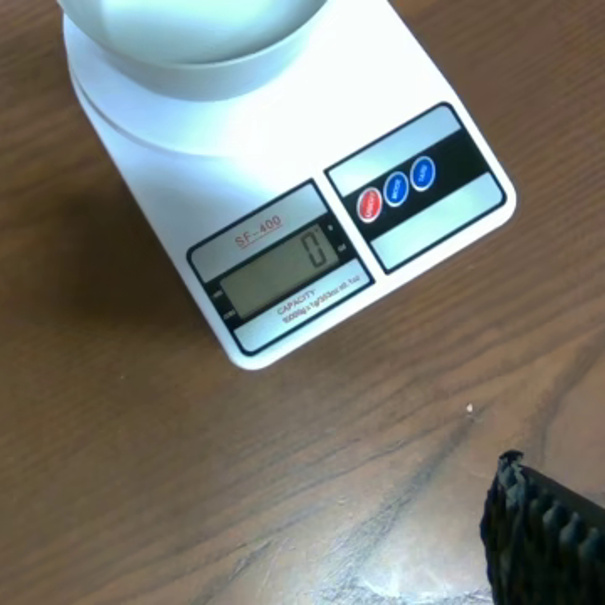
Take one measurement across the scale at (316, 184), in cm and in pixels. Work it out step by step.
Real span: about 15.0 cm
Edges: (141, 207), (416, 42)
Span in pixels = sqrt((416 - 141)^2 + (207 - 42)^2) = 321 px
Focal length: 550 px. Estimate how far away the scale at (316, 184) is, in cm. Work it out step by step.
Depth = focal length * real span / span in pixels = 550 * 15.0 / 321 = 25.7 cm
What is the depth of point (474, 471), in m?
0.24
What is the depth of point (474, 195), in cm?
24.7
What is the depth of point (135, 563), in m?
0.24
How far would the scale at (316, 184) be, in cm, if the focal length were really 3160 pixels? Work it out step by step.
Depth = focal length * real span / span in pixels = 3160 * 15.0 / 321 = 147.7 cm
